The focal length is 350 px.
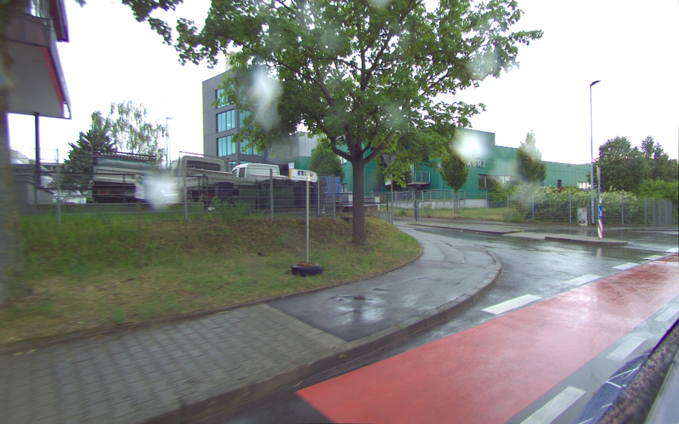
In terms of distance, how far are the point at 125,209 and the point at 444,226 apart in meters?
16.0

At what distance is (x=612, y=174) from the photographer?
30915mm

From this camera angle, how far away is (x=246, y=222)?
9.65m

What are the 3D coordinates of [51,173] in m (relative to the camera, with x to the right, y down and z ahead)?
(-5.78, -0.68, 7.16)

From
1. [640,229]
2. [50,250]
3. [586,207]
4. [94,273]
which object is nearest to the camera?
[94,273]

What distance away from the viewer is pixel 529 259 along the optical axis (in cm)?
959

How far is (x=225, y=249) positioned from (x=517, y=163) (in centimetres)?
2815

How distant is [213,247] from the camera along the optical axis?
8018 mm

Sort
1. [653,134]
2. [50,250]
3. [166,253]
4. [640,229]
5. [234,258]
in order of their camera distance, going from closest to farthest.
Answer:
[50,250]
[166,253]
[234,258]
[640,229]
[653,134]

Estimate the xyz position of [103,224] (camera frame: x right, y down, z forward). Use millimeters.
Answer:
(-4925, 340, 7473)

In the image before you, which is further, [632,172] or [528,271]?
[632,172]

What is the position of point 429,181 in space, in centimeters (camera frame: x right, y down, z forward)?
(1059, -286, 3944)

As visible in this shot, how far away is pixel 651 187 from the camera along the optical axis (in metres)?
32.1

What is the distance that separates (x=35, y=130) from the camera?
1332 centimetres

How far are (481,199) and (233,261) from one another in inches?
1352

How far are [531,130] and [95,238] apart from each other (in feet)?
104

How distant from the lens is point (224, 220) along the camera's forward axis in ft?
30.6

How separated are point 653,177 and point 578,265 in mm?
35625

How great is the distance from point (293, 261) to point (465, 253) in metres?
4.91

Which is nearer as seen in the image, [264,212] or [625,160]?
[264,212]

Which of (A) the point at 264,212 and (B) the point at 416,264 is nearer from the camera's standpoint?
(B) the point at 416,264

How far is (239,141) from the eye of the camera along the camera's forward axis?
10.6 m

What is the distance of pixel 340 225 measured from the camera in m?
11.8
